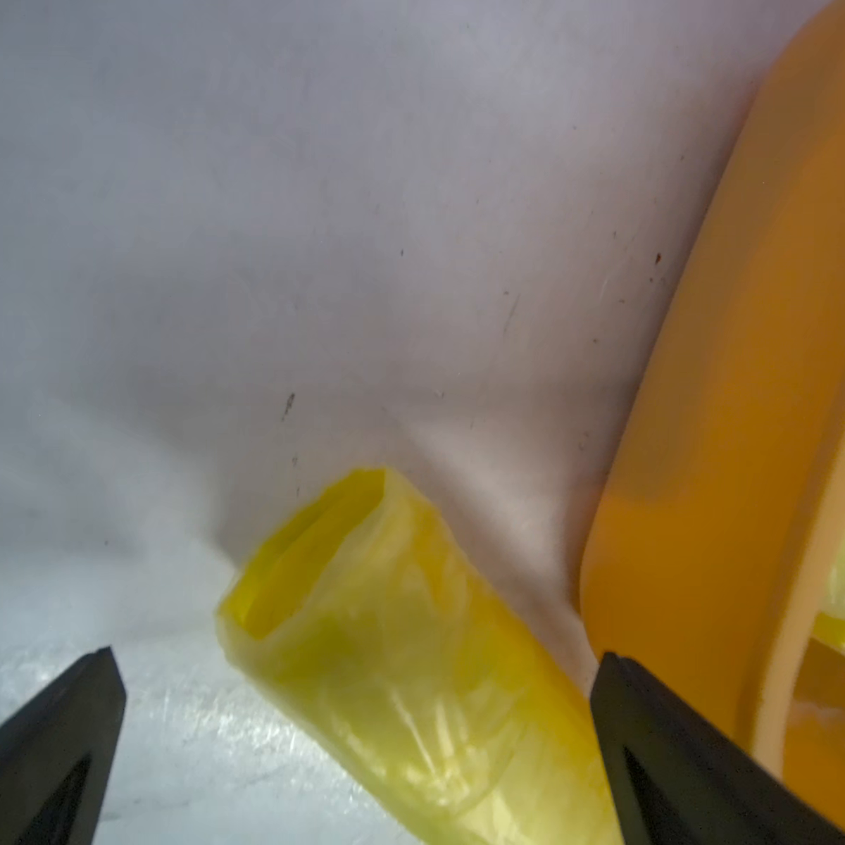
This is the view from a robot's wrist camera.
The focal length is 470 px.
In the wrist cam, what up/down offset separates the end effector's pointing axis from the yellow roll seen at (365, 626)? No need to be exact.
Up 12 mm
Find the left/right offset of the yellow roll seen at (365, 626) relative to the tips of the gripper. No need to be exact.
Left 3 mm
